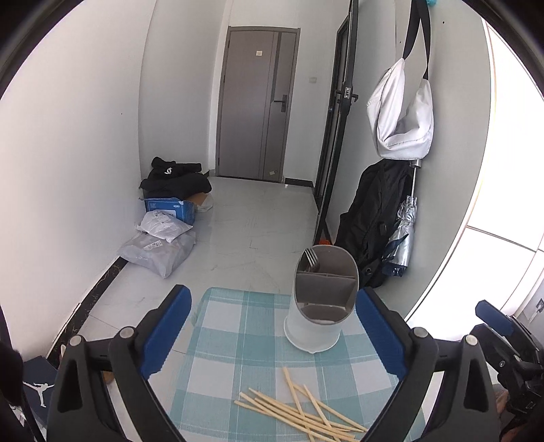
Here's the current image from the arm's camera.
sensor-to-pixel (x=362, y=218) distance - 55.0 centimetres
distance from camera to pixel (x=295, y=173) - 254.5 centimetres
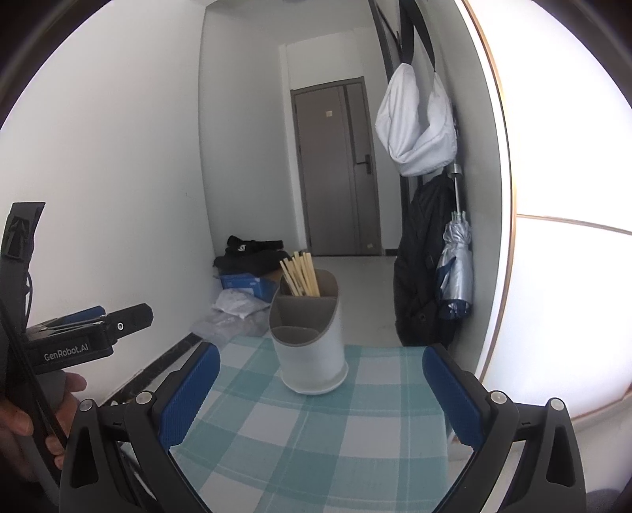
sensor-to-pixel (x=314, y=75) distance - 209.6 centimetres
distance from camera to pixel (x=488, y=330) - 34.8 centimetres
